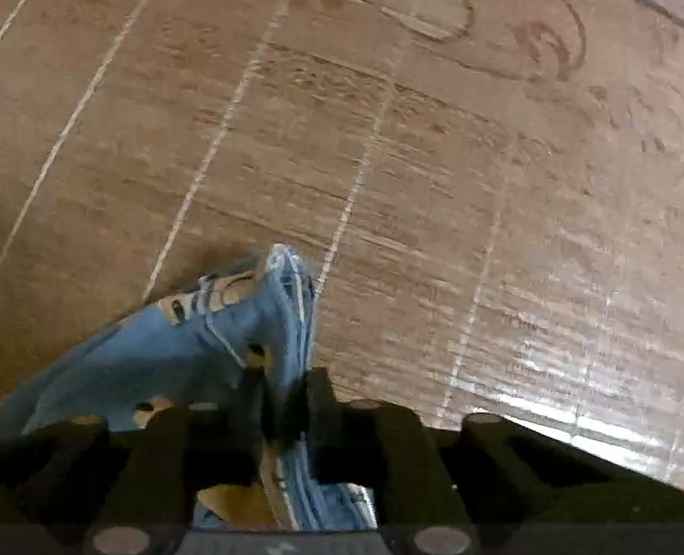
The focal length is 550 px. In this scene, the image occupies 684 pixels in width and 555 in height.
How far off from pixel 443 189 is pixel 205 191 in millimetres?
99

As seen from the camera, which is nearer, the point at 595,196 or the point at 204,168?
the point at 204,168

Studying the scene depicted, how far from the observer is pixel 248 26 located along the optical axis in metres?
0.23

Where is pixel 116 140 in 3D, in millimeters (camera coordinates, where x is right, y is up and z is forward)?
(-94, 57, 209)

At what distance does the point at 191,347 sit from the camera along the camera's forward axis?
0.18m

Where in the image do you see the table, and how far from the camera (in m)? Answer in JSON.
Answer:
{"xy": [350, 124], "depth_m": 0.227}

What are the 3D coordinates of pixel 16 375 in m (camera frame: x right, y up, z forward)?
(-0.125, -0.040, 0.183)

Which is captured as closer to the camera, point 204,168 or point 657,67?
point 204,168

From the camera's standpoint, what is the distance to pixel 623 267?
23.5 cm

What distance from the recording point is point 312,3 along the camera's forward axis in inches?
9.38

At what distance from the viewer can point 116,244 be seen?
200mm

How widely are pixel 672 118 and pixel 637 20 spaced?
0.07 meters

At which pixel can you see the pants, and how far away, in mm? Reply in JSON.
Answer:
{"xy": [196, 337], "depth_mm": 175}

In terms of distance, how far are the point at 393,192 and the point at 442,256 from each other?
0.03m

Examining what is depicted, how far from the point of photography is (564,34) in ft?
0.85

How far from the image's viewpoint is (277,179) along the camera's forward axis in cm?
21.7

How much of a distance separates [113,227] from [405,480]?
169mm

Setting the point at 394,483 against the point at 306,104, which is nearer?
the point at 394,483

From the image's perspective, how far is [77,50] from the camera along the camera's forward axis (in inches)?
8.40
